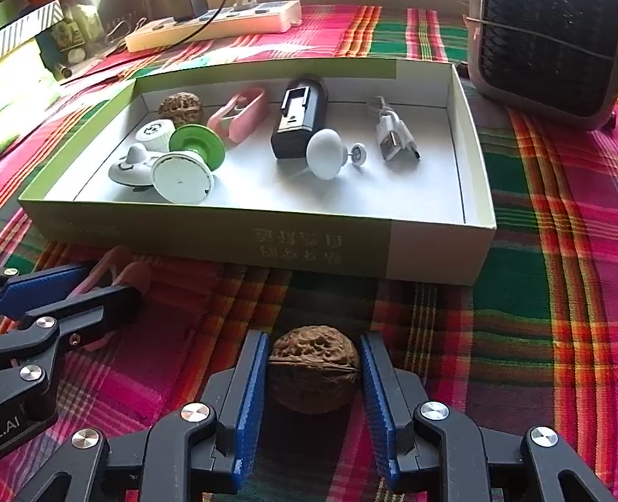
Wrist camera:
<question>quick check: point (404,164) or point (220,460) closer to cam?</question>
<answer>point (220,460)</answer>
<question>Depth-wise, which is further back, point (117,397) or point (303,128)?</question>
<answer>point (303,128)</answer>
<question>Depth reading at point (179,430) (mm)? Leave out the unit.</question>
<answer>72</answer>
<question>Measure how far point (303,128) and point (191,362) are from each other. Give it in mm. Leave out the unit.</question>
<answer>130</answer>
